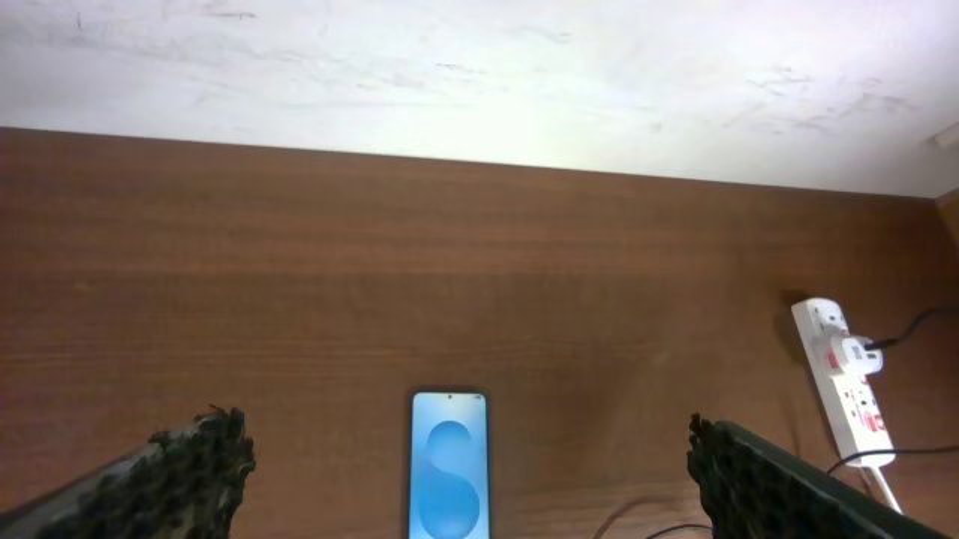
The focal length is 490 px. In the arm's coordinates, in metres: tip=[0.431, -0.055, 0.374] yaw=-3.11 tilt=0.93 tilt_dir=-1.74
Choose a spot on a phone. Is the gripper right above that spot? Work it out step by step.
Phone: pixel (447, 440)
Where the gripper would land: (362, 487)
Gap right in the picture ≈ 0.074 m
Gap up in the picture ≈ 0.043 m
Picture right, in the arm's axes = (cos(yaw), sin(yaw)) = (cos(-3.11), sin(-3.11)) = (-1.000, -0.032)
Picture up, in the arm's axes = (-sin(yaw), cos(yaw)) = (0.032, -1.000)
Move = gap right · picture right + gap up · picture up = 0.074 · (-1.000, -0.032) + 0.043 · (0.032, -1.000) = (-0.073, -0.045) m
New position = tip + move = (0.431, -0.055) + (-0.073, -0.045) = (0.358, -0.100) m
Distance to move = √((-0.073)² + (-0.045)²) = 0.086 m
Lined up (within 0.02 m)? 0.086 ≥ 0.02, so no
